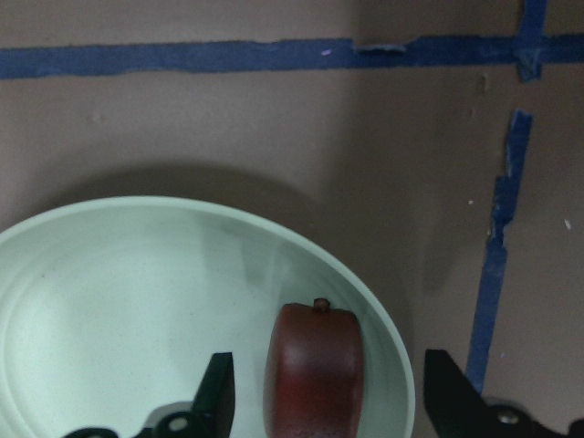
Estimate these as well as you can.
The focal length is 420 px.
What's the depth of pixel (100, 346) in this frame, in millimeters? approx. 186 millimeters
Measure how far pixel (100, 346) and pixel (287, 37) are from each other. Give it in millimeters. approx. 150 millimeters
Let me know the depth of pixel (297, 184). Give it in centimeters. approx. 16.4 centimeters
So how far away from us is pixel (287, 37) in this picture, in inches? approx. 5.7 inches
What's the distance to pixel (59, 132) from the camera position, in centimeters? approx. 15.5 centimeters
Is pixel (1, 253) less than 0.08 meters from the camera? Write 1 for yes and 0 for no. 0
